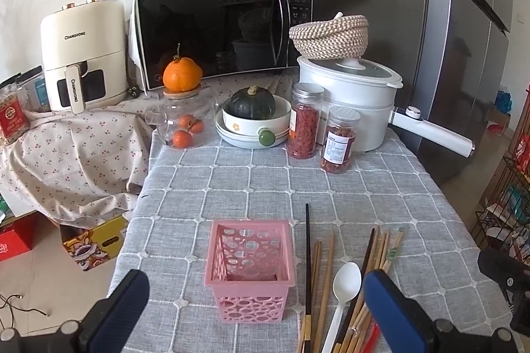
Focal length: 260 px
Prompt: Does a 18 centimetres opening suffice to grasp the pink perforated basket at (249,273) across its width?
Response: yes

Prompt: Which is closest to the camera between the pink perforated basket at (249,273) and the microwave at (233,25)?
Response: the pink perforated basket

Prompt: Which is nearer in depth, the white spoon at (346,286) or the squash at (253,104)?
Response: the white spoon

